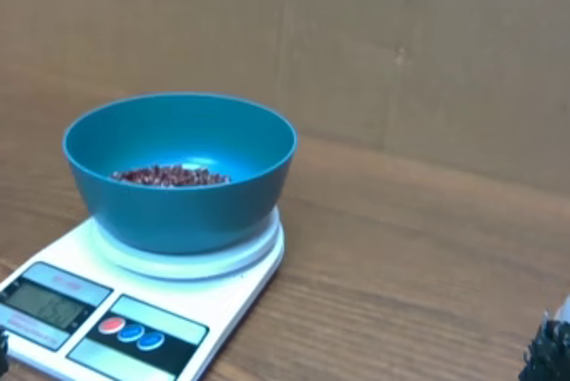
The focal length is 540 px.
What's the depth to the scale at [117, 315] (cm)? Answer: It's about 33.8 centimetres away.
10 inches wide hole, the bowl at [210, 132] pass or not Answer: Yes.
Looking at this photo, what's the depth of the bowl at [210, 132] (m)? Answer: 0.474 metres from the camera.
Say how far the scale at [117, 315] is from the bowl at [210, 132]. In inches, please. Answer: It comes to 7.3 inches.
